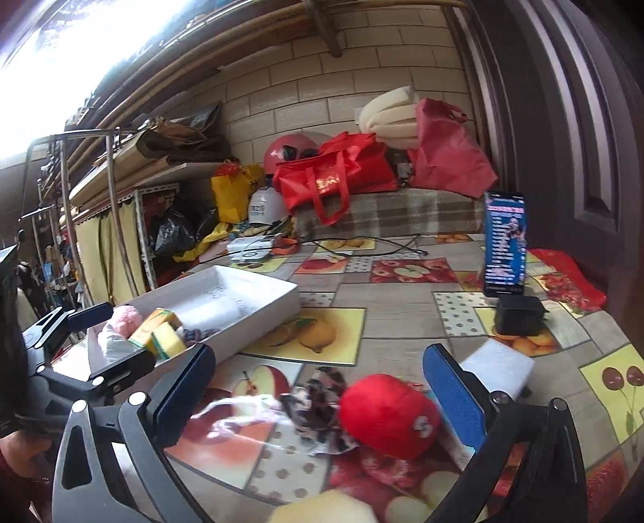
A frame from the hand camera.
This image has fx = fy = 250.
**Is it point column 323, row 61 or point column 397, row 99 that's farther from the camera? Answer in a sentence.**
Ranking point column 323, row 61 and point column 397, row 99 by depth, the farther comes out as point column 323, row 61.

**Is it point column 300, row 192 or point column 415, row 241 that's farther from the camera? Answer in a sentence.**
Ranking point column 300, row 192 and point column 415, row 241 by depth, the farther comes out as point column 300, row 192.

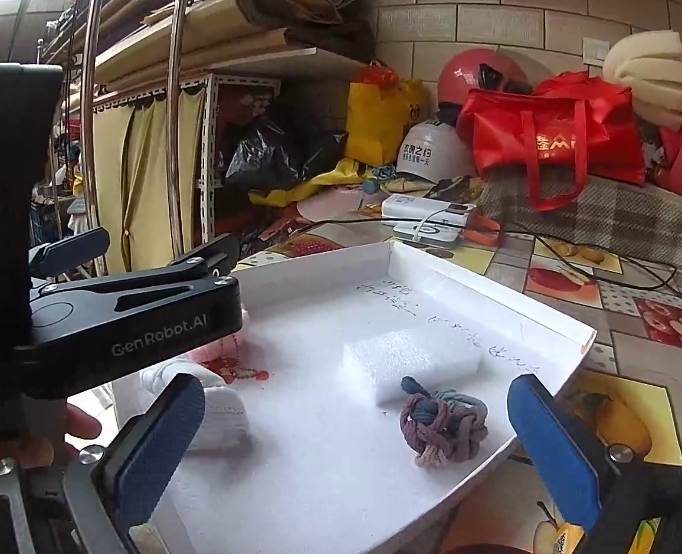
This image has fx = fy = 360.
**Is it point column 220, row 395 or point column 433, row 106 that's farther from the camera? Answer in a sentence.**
Ranking point column 220, row 395 and point column 433, row 106 by depth, the farther comes out as point column 433, row 106.

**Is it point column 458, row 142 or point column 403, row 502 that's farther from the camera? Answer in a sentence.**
Ranking point column 458, row 142 and point column 403, row 502 by depth, the farther comes out as point column 458, row 142.

